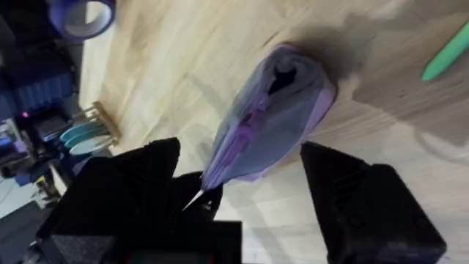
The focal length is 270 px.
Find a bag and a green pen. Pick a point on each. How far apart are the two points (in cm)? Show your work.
Bag: pixel (283, 100), depth ≈ 22.9 cm
Green pen: pixel (451, 51), depth ≈ 18.6 cm
Gap in the image plane ≈ 11.3 cm
Depth gap = 22.9 - 18.6 = 4.3 cm
Straight-line distance = √(gap in the image plane² + depth gap²) = √(11.3² + 4.3²) = 12.1 cm
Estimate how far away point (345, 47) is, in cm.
23.8
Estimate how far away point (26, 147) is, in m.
4.780
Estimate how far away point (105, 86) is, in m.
0.669
